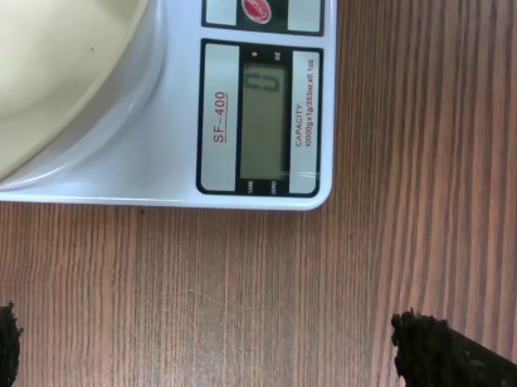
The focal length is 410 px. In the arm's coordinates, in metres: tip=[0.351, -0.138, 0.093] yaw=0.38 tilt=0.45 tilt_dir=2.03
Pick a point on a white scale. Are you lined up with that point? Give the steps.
White scale: pixel (206, 131)
Going straight down, the gripper lands at: (223, 255)
Gap right in the picture: about -0.007 m
Gap up in the picture: about 0.058 m
Picture right, in the arm's axes = (cos(yaw), sin(yaw)) = (cos(0.38), sin(0.38)) = (0.929, 0.371)
Picture up, in the arm's axes = (-sin(yaw), cos(yaw)) = (-0.371, 0.929)
Move = gap right * picture right + gap up * picture up = -0.007 * (0.929, 0.371) + 0.058 * (-0.371, 0.929) = (-0.028, 0.051) m
Target = tip + move = (0.351, -0.138) + (-0.028, 0.051) = (0.323, -0.087) m
Length of the move = sqrt((-0.028)^2 + 0.051^2) = 0.058 m
Lined up (within 0.02 m)? 0.058 >= 0.02, so no
